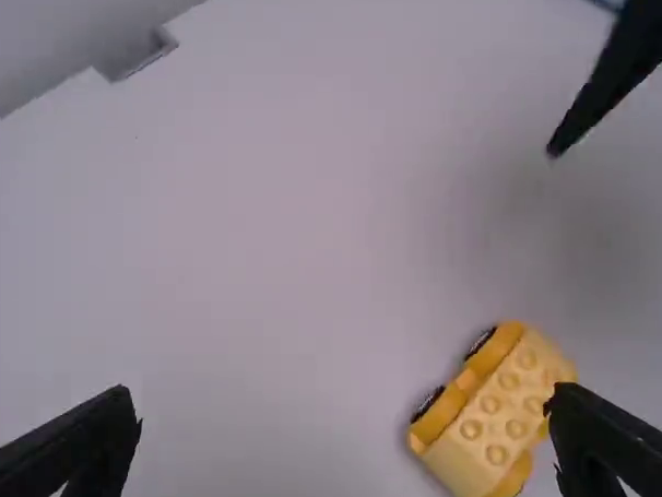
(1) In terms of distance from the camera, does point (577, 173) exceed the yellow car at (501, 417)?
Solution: Yes
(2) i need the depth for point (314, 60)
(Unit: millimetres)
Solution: I'd say 361 mm.
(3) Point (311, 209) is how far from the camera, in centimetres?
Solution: Roughly 29.9 cm from the viewpoint.
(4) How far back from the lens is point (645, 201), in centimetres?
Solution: About 30.8 cm.
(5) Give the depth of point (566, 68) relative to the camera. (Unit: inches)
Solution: It's 14.3 in away.
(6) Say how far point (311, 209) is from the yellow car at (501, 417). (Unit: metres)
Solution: 0.175 m or so.
